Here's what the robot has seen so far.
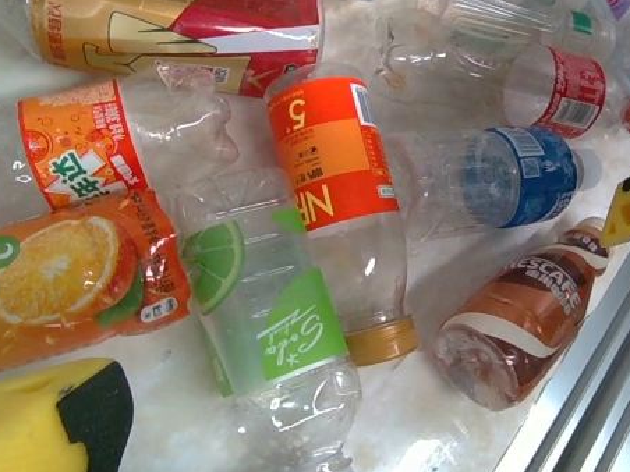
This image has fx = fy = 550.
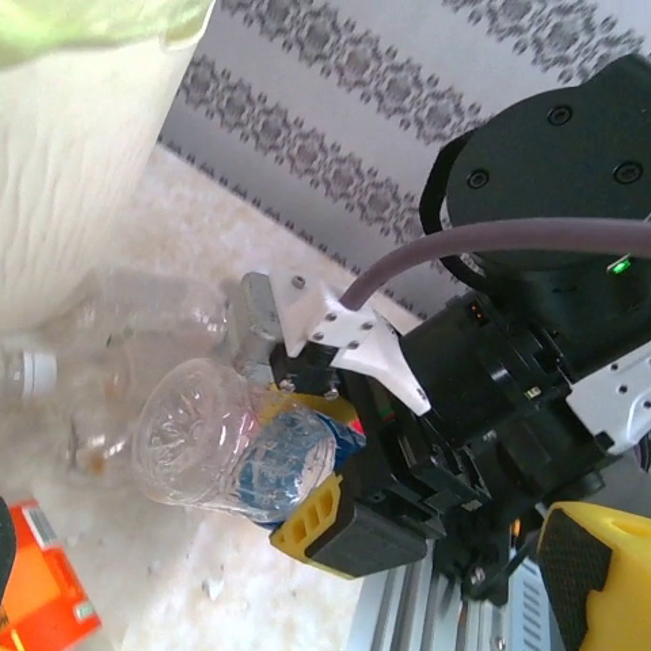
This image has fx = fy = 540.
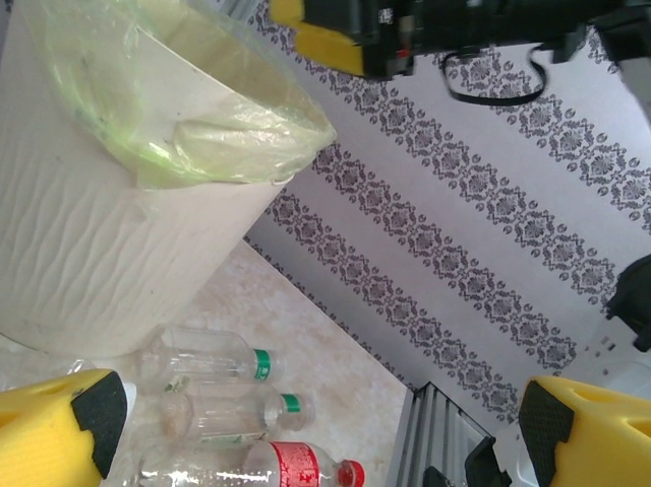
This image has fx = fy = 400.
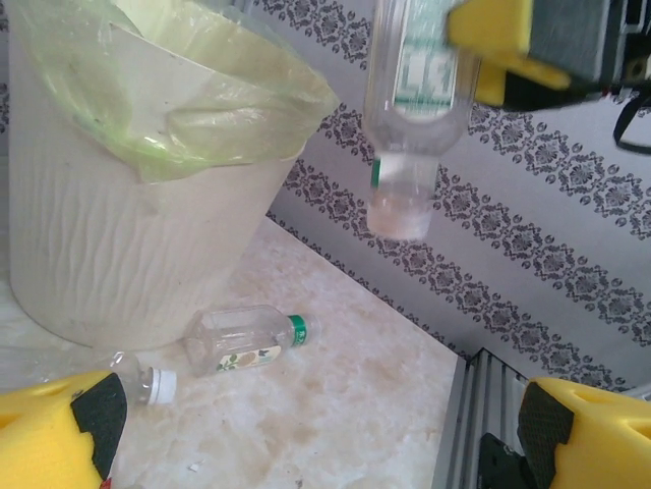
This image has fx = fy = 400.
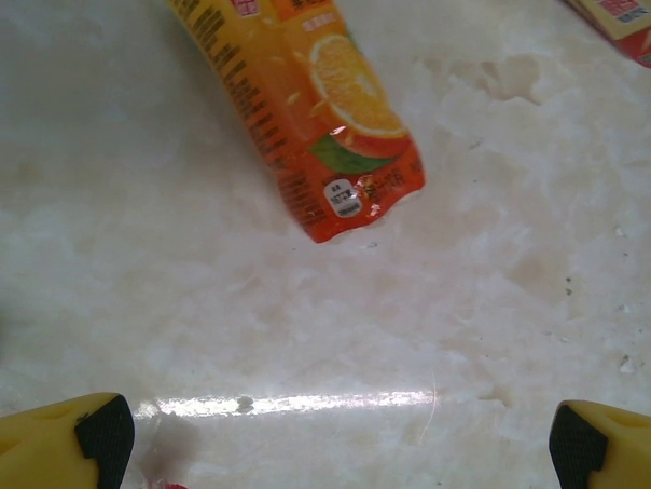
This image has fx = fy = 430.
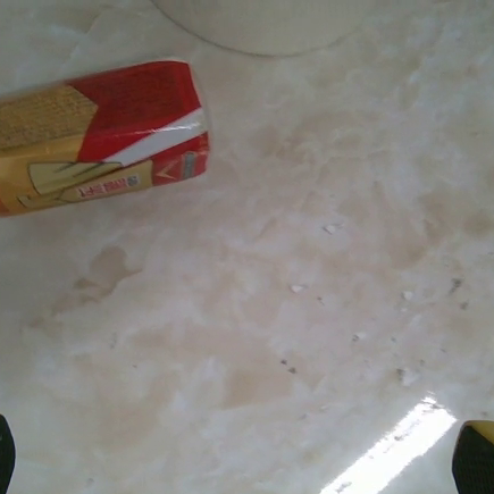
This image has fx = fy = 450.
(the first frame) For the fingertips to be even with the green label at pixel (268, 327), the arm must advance 115 millimeters.
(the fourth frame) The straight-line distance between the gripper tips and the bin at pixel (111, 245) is 285 millimeters.
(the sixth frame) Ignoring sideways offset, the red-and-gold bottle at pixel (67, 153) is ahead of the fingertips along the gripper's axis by 177 millimeters.
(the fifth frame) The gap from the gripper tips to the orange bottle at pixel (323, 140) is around 100 millimeters.
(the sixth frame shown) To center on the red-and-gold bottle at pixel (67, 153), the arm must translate left.
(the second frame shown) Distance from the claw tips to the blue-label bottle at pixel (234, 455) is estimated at 149 millimeters.
